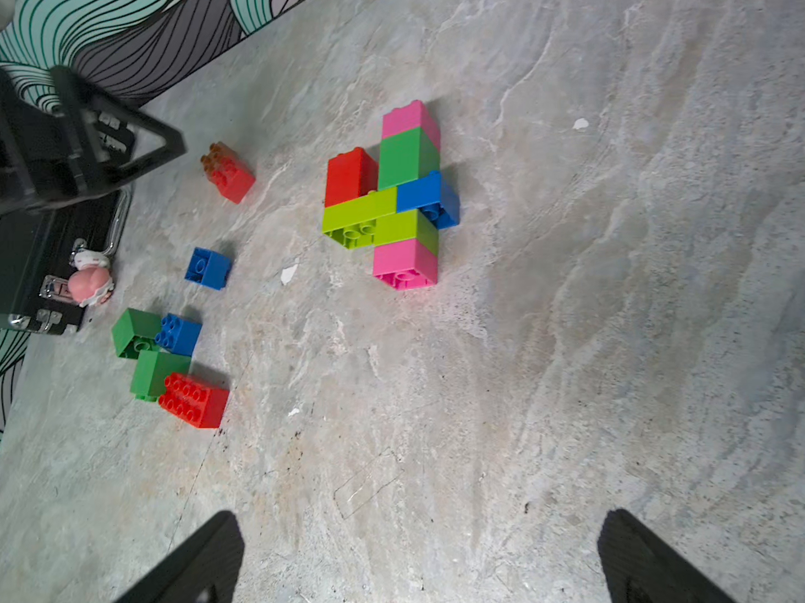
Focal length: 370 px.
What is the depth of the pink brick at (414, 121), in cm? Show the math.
Real size ≈ 4.0 cm
Edge pixels: (384, 115), (438, 127)
Size in pixels = √((438 - 384)² + (127 - 115)²) = 55 px
Distance = focal length × real size / size in pixels = 370 × 4.0 / 55 = 26.9 cm
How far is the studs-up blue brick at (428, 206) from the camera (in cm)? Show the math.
Real size ≈ 3.5 cm
Edge pixels: (417, 179), (438, 229)
Size in pixels = √((438 - 417)² + (229 - 179)²) = 54 px
Distance = focal length × real size / size in pixels = 370 × 3.5 / 54 = 24.0 cm
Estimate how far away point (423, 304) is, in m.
0.258
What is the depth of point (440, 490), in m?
0.221
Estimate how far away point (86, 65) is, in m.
0.565
